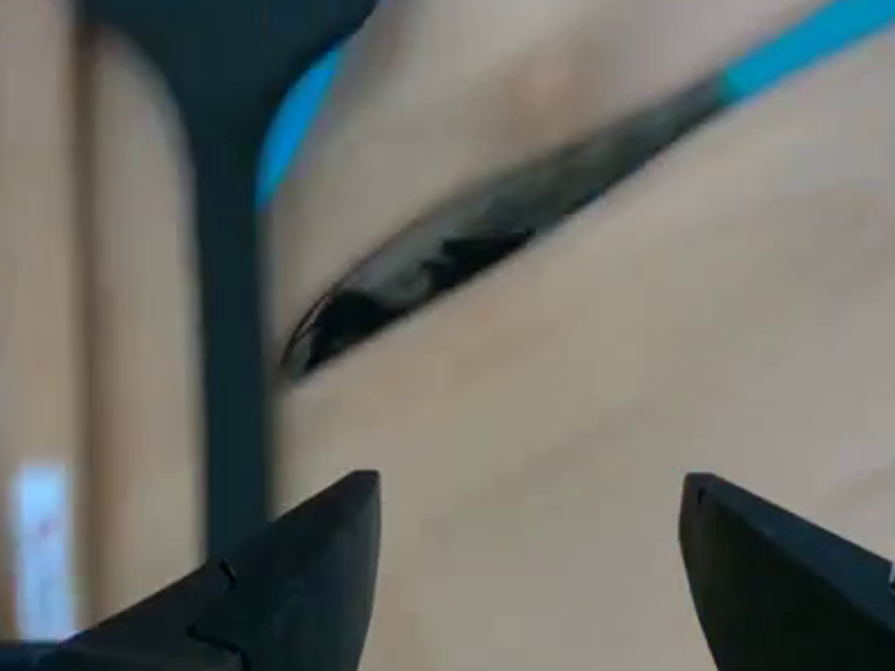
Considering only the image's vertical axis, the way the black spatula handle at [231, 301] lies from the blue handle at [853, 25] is down.
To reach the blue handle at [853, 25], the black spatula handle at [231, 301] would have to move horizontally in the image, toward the right.
